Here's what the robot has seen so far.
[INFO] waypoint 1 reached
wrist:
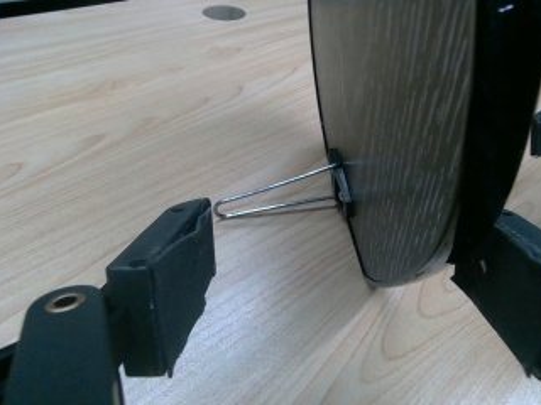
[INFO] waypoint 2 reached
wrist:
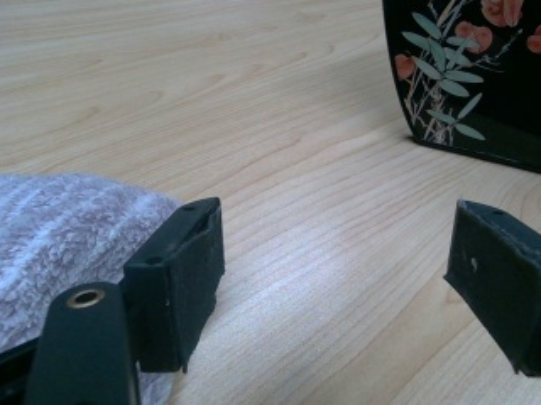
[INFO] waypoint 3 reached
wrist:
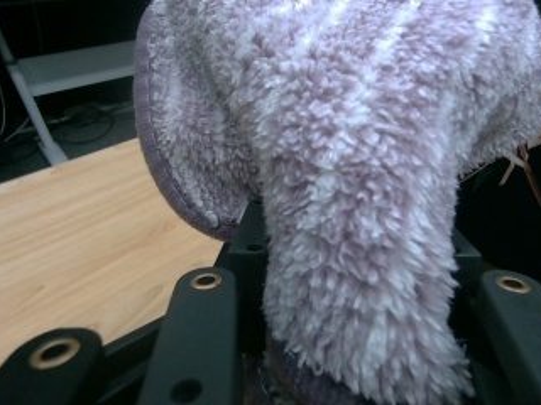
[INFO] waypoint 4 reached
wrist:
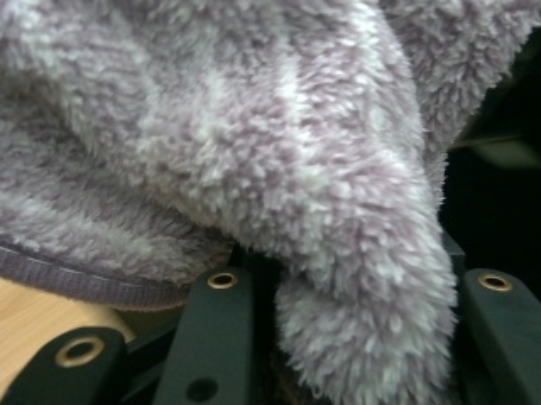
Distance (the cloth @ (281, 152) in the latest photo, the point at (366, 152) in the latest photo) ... 0.015 m
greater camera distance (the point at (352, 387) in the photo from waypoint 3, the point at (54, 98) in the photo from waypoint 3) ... the point at (54, 98) in the photo from waypoint 3
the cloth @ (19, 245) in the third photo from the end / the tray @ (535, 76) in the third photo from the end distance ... 0.239 m
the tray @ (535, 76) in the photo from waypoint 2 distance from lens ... 0.186 m
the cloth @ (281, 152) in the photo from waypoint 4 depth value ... 0.062 m
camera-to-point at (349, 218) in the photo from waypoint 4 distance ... 0.059 m
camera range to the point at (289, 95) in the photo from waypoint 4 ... 0.066 m
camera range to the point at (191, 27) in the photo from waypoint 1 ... 0.397 m
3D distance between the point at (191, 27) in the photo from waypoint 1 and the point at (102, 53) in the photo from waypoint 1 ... 0.100 m
